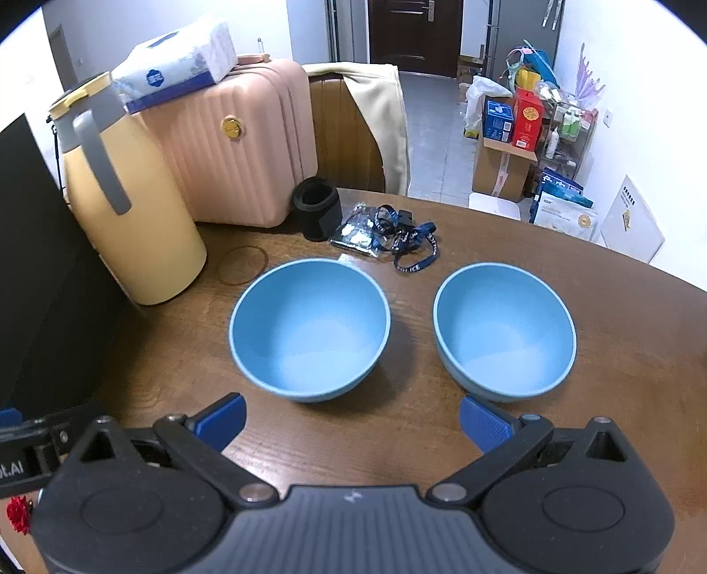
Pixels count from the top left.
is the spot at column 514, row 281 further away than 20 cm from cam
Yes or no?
Yes.

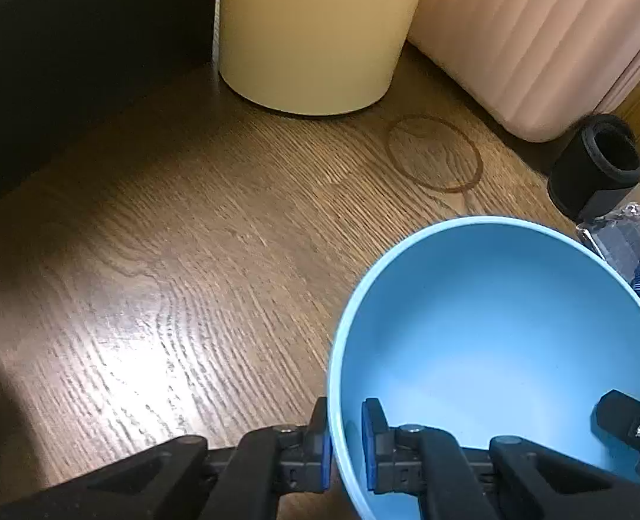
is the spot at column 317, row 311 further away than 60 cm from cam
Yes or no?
No.

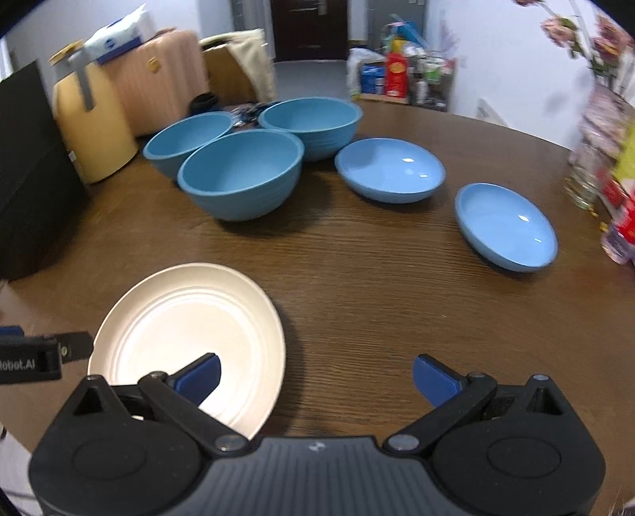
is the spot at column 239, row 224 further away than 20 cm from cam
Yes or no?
Yes.

